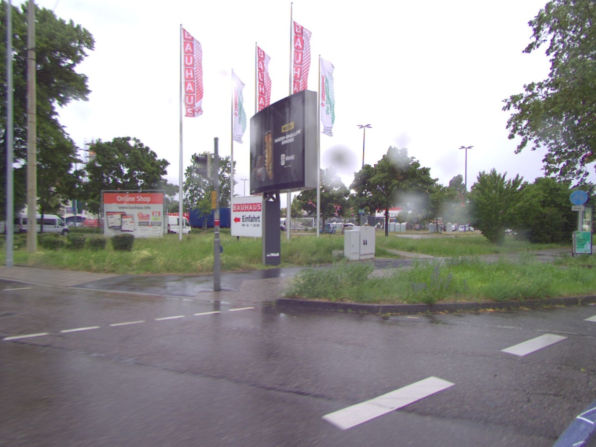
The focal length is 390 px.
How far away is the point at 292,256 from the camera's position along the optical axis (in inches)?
579

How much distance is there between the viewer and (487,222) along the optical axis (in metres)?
26.8

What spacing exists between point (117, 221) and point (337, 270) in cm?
1814

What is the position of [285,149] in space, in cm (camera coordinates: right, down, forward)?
(-41, -230, 1263)

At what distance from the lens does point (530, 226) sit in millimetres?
29577

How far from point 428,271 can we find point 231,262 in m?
6.05

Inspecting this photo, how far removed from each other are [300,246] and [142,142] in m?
24.0

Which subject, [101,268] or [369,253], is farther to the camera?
[369,253]

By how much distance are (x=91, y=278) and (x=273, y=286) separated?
505 centimetres

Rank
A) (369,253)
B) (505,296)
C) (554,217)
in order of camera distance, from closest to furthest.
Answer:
1. (505,296)
2. (369,253)
3. (554,217)

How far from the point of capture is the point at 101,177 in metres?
30.9

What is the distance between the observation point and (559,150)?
64.3ft

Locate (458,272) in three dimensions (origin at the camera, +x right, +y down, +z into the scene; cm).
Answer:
(353, 104, 887)

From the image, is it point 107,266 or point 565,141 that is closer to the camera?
point 107,266

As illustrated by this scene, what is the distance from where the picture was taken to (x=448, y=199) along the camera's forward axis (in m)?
58.6

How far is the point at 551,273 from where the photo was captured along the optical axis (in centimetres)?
1010

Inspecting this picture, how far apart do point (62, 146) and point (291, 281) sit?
3033 cm

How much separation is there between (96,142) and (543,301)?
104ft

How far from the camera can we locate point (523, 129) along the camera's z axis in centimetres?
1945

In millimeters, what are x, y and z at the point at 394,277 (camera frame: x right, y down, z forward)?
(2102, 1152, 8712)

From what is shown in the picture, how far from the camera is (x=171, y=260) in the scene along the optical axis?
39.3 ft

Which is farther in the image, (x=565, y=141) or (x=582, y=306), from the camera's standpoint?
(x=565, y=141)

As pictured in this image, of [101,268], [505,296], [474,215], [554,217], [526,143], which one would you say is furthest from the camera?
[554,217]
